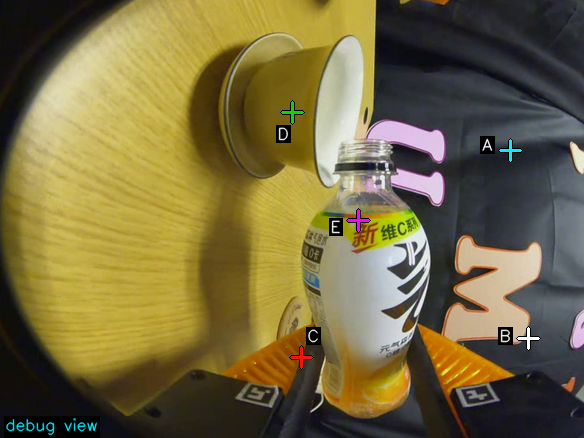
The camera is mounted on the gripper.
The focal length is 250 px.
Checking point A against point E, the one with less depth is point E.
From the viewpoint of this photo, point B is 16.1 inches away.
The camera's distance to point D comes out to 3.6 inches.
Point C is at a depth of 3.9 inches.
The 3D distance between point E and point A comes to 32.7 inches.
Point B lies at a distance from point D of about 36.7 inches.
